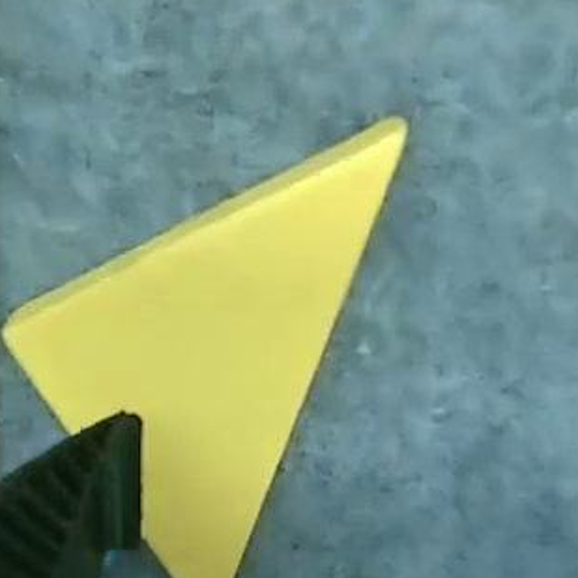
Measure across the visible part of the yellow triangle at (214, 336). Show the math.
True span ≈ 4.0 cm
Opposite edges: (75, 281), (313, 375)
Span in pixels = √((313 - 75)² + (375 - 281)²) = 256 px
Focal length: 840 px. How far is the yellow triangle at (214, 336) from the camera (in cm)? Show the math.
Depth = focal length × true span / span in pixels = 840 × 4.0 / 256 = 13.1 cm
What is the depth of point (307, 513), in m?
0.15
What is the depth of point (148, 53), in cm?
12.1
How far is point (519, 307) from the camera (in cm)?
13.4
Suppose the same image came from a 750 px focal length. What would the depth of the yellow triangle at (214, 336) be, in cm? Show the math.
Depth = focal length × true span / span in pixels = 750 × 4.0 / 256 = 11.7 cm
